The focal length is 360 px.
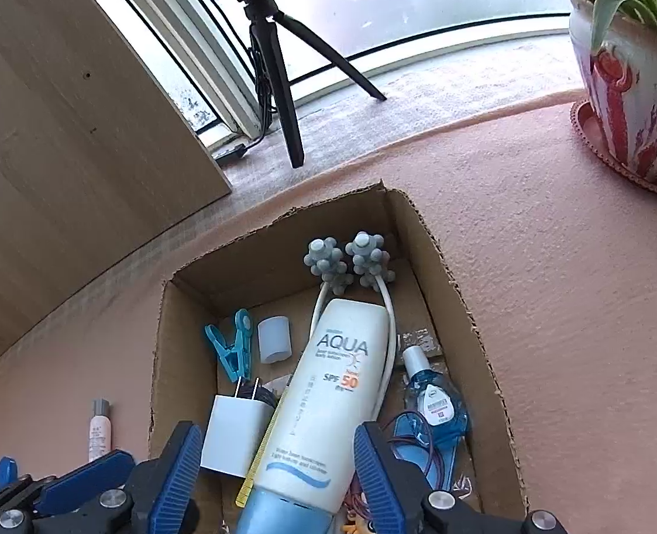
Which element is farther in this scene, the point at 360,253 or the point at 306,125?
the point at 306,125

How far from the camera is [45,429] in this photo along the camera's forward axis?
282 millimetres

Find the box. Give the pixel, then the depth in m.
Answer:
(445,309), 0.182 m

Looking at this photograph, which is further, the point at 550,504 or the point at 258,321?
the point at 258,321

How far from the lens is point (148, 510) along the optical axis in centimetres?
5.8

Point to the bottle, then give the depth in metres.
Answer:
[99, 428], 0.239 metres

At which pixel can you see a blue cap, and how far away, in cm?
(7, 469), 25.0 cm

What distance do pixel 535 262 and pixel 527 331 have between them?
0.053 m

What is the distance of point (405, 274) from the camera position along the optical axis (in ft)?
0.787

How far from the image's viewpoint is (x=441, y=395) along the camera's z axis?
0.548 feet

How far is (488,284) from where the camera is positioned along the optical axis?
0.223 m

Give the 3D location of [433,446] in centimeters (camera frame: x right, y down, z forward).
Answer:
(5.4, 8.4, 15.5)

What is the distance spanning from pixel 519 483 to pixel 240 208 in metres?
0.340

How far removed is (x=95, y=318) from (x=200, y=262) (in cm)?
22.6

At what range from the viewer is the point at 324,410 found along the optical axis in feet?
0.523

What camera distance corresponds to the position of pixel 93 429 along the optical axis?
23.7 centimetres

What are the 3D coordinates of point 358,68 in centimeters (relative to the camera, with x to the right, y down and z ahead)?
(5.1, -28.0, 44.9)

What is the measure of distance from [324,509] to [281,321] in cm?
13.1

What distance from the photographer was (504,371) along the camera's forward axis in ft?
0.613

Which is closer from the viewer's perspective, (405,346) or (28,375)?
(405,346)
